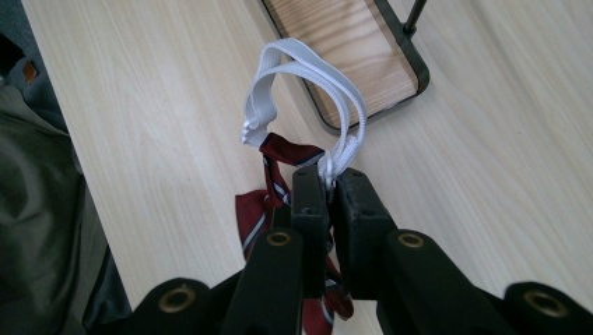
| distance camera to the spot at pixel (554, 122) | 27.0 centimeters. |
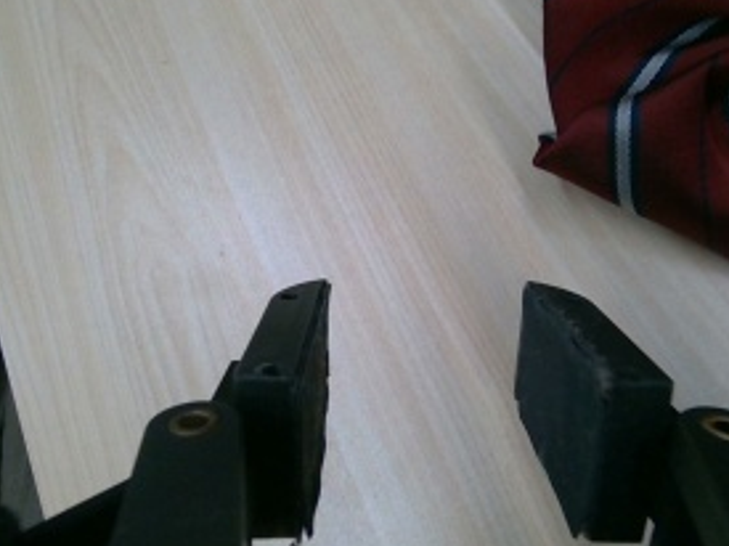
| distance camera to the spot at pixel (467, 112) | 18.3 centimeters. |
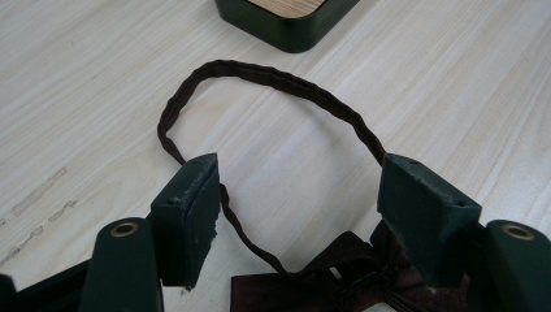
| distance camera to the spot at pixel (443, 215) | 7.1 centimeters. |
